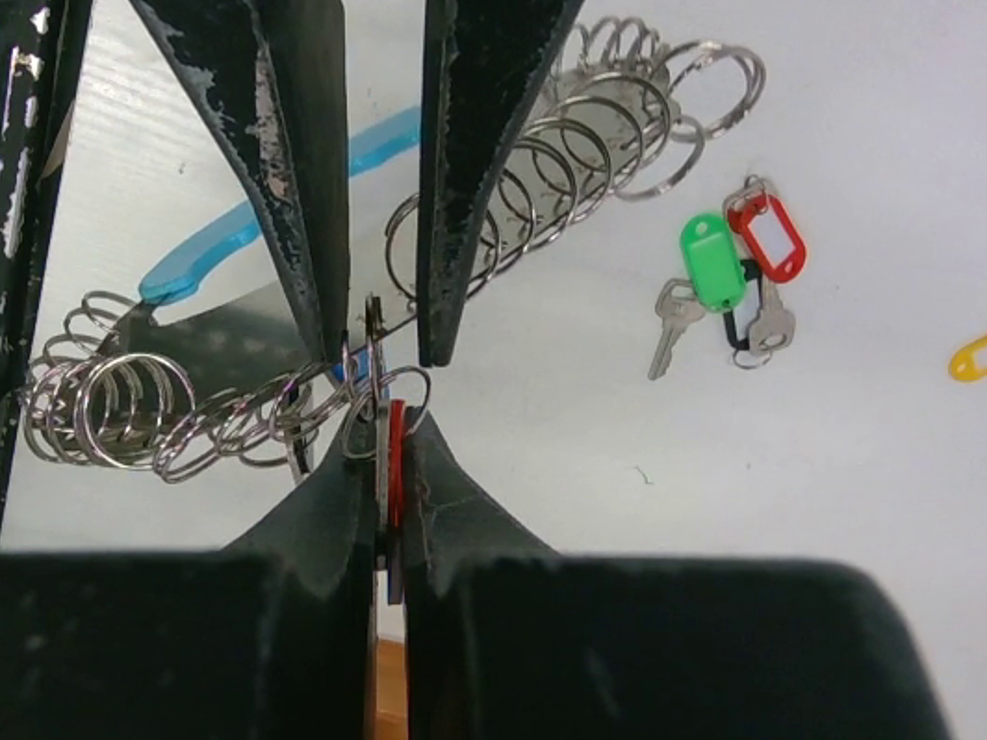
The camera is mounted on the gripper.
If the camera pans steadily, which direction, right or left, keeps the silver key seen at (681, 308) in view the longest? -> Right.
Measuring x from the photo's centre, increasing to the left, is the red-tagged key seen at (759, 219)'s horizontal error positive or negative? -> Negative.
